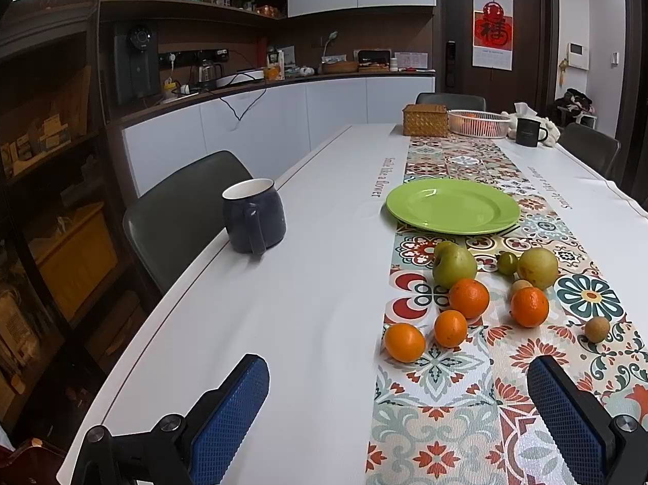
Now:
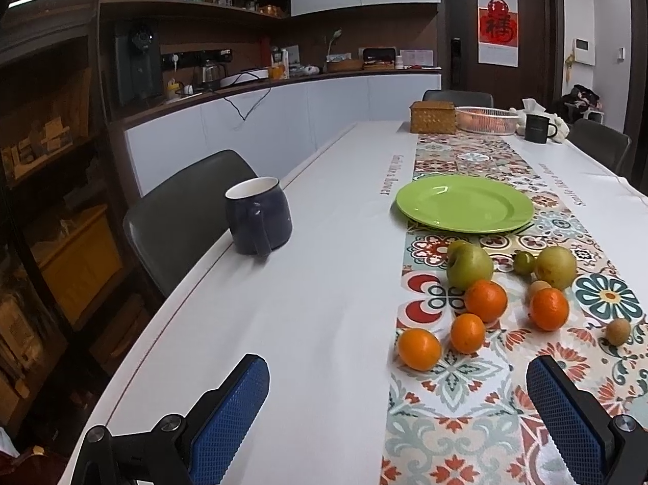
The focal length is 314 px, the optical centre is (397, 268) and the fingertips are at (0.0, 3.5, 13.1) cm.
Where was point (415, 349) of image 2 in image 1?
[400, 343]
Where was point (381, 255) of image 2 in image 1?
[370, 255]
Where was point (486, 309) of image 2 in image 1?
[468, 306]
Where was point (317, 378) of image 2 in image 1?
[308, 371]
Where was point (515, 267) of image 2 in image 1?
[498, 267]
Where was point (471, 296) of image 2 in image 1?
[455, 294]
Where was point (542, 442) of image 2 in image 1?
[520, 431]
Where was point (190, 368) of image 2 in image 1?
[186, 365]
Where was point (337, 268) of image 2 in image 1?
[329, 267]
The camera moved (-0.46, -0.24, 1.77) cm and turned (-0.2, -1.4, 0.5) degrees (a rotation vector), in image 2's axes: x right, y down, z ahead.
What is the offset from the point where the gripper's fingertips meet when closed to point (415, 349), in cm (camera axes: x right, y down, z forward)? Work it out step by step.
In image 1: (400, 343)
Lens distortion: small
Corrected for the turn = (400, 343) rotated by (0.2, 1.4, -0.5) degrees = (408, 342)
Parallax in x = 408 - 415 = -7 px, too small to triangulate
Depth by eye ≈ 23.3 cm
Right of the camera ≈ 1.3 cm
Down from the camera ≈ 6.2 cm
Offset = (right, down, depth) - fingertips = (1.3, 6.2, 23.3) - (0.0, 3.5, 13.1) = (1.3, 2.7, 10.2) cm
Would closing now pinch that exact spot? no
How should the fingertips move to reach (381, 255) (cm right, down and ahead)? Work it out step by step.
In image 1: (370, 255)
Lens distortion: small
Corrected for the turn = (370, 255) rotated by (0.2, 1.4, -0.5) degrees = (378, 254)
Parallax in x = 378 - 381 = -3 px, too small to triangulate
Depth by eye ≈ 38.5 cm
Right of the camera = (x - centre x) × depth / focal length = (381 - 397) × 38.5 / 314 = -2.0 cm
Down from the camera = (y - centre y) × depth / focal length = (255 - 268) × 38.5 / 314 = -1.6 cm
Offset = (right, down, depth) - fingertips = (-2.0, -1.6, 38.5) - (0.0, 3.5, 13.1) = (-2.0, -5.1, 25.4) cm
Would closing now pinch that exact spot? no
